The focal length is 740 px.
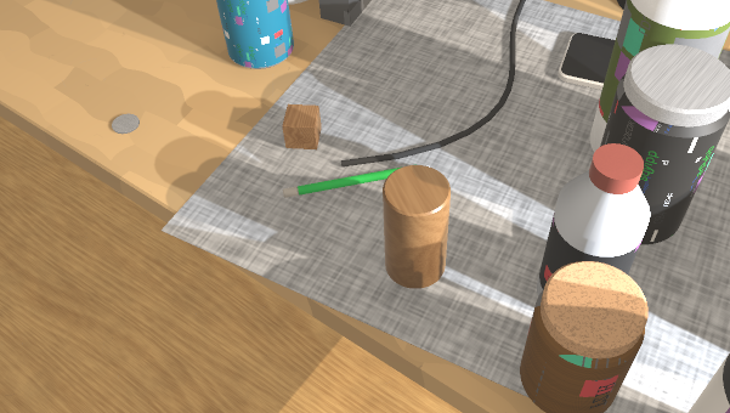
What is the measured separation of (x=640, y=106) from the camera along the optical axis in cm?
48.2

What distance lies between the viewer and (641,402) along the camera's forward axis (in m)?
0.493

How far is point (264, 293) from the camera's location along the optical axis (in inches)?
50.39

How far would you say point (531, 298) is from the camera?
1.799 feet

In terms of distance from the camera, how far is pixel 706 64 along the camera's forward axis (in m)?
0.491

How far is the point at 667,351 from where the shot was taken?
516 mm

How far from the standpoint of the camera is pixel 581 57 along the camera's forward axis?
2.319 feet

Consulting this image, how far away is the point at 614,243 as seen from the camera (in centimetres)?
45.5

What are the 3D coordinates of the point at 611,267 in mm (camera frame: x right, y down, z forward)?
(149, 37, 444)

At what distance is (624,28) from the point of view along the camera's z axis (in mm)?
544

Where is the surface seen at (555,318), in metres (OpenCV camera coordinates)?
(0.109, 0.064, 0.423)
